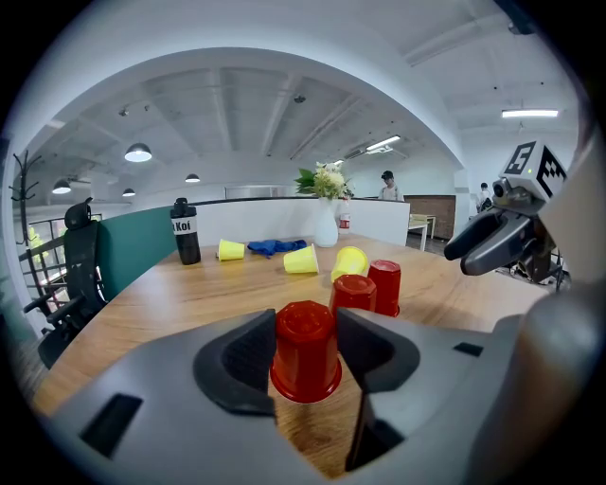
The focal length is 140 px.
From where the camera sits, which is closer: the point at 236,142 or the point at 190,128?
the point at 190,128

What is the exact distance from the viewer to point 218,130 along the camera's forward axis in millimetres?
3060

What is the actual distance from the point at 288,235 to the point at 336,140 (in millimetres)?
4833

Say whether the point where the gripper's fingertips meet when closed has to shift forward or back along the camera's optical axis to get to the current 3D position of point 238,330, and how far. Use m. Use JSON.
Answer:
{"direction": "back", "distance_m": 0.038}

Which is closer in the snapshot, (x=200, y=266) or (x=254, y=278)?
(x=254, y=278)

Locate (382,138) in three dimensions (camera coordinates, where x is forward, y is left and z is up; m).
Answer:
(3.458, -2.398, 3.127)

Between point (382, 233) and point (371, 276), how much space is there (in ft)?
3.453

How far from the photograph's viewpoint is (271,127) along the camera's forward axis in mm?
3344

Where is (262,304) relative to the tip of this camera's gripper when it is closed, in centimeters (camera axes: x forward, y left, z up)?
(12.4, 7.9, -5.8)

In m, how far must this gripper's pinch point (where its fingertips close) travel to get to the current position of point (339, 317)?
0.023

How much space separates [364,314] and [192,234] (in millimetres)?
507

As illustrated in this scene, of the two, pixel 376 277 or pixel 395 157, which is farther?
pixel 395 157

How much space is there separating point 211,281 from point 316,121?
4538 mm

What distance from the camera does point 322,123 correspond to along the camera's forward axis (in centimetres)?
326.3

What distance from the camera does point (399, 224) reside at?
116.1 centimetres

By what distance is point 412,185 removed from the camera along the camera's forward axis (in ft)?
12.446

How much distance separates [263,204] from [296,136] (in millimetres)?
4625

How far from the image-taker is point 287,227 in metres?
0.778

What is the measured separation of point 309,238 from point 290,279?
45.3 cm

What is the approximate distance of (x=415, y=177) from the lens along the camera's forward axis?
12.025ft

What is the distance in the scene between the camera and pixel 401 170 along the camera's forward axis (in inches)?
157.93

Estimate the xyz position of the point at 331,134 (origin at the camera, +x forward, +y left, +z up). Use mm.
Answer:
(3785, -889, 3312)

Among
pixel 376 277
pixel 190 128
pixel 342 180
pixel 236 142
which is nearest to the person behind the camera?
pixel 376 277

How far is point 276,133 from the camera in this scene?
375.2cm

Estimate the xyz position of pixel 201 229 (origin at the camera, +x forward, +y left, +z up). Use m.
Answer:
(0.618, 0.506, 0.057)

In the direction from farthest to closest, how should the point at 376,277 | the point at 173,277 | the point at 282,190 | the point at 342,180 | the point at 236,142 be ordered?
the point at 282,190 > the point at 236,142 > the point at 342,180 > the point at 173,277 > the point at 376,277

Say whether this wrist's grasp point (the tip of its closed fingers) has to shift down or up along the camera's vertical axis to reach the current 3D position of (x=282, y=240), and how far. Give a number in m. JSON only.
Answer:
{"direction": "up", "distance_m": 0.059}
